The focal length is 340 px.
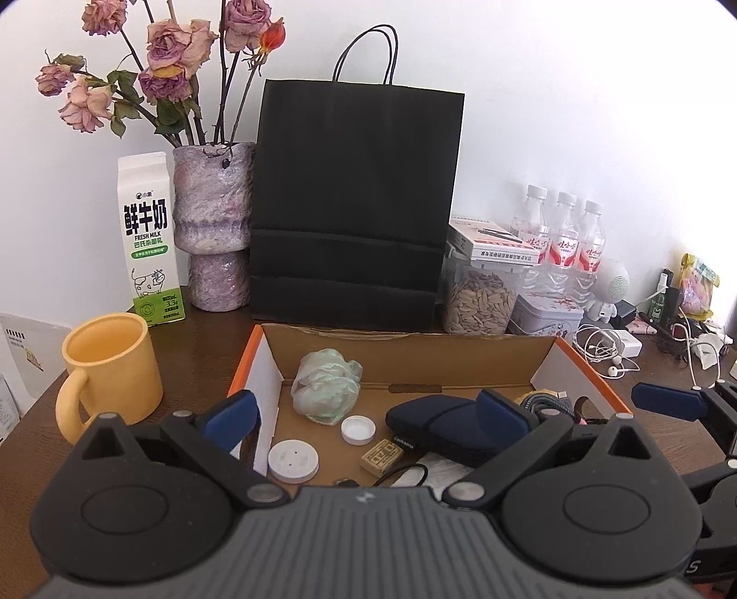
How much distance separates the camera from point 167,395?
306 millimetres

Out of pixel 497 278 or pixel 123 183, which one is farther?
pixel 497 278

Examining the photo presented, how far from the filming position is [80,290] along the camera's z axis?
22.56 inches

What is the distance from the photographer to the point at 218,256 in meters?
0.445

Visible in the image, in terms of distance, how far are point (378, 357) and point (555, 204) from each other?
0.407m

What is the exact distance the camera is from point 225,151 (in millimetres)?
369

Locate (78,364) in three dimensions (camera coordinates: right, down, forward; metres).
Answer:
(-0.241, 0.048, 0.210)

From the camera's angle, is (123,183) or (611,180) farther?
(611,180)

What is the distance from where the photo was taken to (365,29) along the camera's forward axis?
1.309 feet

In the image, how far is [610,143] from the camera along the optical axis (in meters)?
0.459

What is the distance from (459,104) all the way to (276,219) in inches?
10.60

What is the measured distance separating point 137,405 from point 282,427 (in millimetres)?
142

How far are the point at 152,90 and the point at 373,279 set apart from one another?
14.38 inches

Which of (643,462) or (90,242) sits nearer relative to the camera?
(643,462)

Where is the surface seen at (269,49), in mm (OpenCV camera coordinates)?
(-89, -236, 240)

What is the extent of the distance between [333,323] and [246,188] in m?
0.221

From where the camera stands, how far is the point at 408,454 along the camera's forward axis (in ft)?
0.866

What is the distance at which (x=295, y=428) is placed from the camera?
29.2cm

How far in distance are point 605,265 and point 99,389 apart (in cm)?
74.0

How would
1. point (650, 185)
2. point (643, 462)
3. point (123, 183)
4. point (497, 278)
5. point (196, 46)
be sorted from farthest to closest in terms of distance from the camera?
point (650, 185) > point (497, 278) > point (123, 183) > point (196, 46) > point (643, 462)

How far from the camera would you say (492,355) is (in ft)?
1.154

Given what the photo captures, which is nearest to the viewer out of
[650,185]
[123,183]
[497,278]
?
[123,183]

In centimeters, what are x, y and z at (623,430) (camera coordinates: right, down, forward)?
(7.2, 3.5, 7.2)
